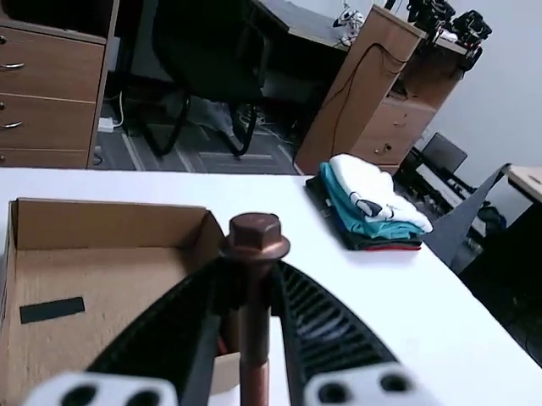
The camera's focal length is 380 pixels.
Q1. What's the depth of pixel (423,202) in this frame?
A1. 281 cm.

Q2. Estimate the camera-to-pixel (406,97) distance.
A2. 220 cm.

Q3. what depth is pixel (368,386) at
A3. 7 cm.

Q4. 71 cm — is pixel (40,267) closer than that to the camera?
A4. Yes.

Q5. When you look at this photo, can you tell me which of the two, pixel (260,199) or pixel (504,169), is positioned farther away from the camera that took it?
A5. Pixel (504,169).

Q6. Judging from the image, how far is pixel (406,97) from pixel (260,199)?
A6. 186 cm.

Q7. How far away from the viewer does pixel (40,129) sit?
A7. 142 cm.

